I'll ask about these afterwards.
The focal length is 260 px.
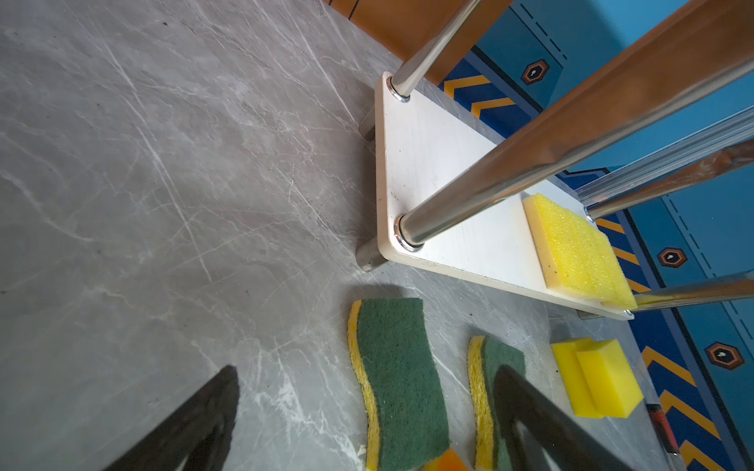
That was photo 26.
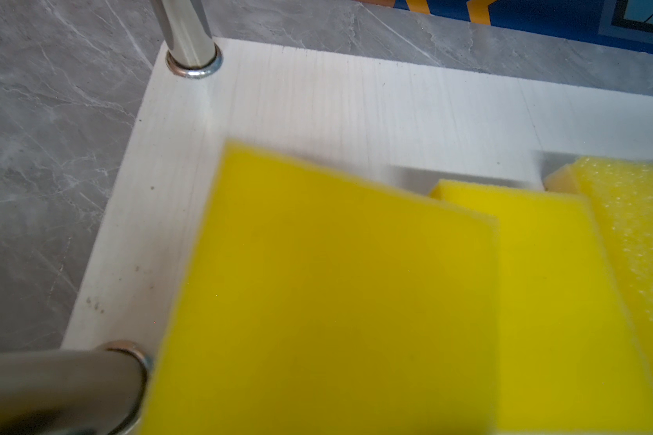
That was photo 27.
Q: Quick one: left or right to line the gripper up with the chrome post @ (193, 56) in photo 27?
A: left
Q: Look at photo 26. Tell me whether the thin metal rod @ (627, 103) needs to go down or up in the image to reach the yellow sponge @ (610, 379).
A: down
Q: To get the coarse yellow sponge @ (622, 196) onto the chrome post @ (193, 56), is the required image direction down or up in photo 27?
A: up
